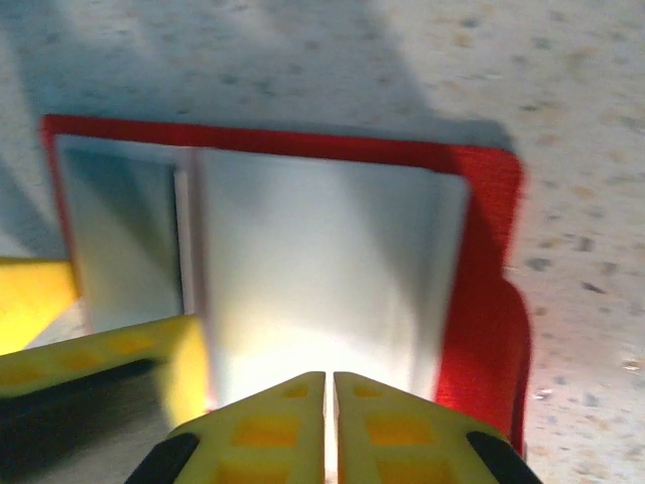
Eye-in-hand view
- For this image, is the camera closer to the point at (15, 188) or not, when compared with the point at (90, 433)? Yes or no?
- No.
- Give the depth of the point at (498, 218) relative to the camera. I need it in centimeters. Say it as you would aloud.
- Nine centimetres.
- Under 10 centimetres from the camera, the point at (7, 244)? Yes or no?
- No.
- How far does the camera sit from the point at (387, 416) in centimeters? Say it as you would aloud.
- Seven centimetres.
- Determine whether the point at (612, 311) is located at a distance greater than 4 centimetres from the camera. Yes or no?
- Yes.
